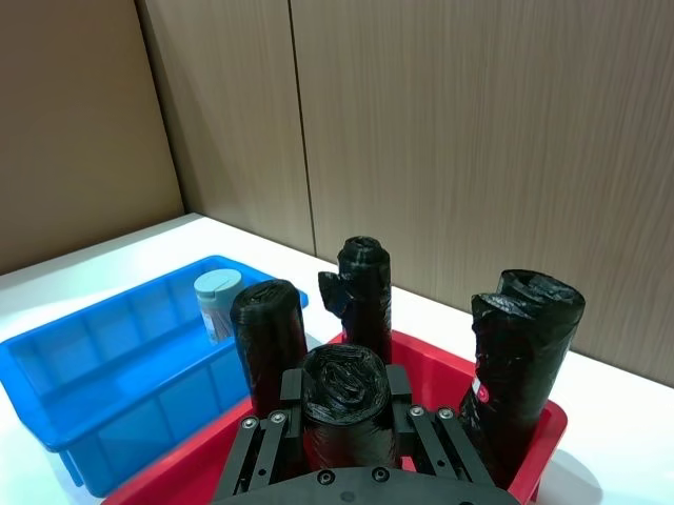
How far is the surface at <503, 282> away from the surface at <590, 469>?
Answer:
~7.3 inches
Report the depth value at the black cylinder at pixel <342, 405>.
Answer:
~5.7 inches
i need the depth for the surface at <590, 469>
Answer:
~12.1 inches
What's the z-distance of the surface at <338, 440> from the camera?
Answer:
~5.7 inches
